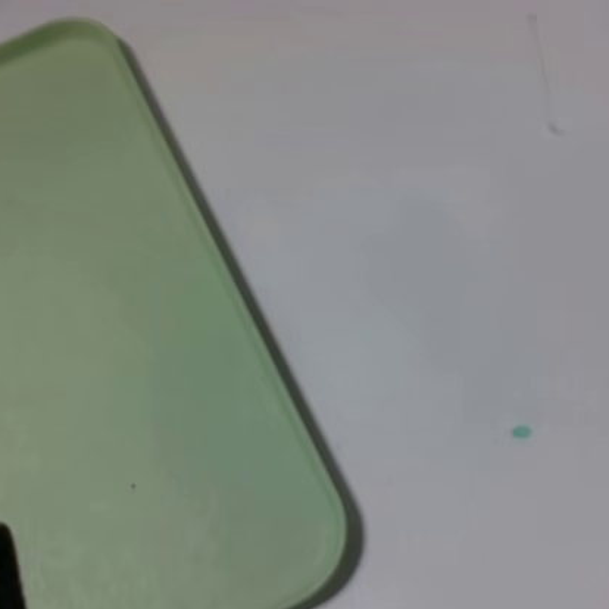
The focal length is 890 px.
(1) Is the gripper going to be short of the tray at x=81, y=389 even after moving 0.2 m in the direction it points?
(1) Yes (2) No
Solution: 1
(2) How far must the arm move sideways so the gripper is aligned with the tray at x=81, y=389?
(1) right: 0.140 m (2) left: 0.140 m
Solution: 2
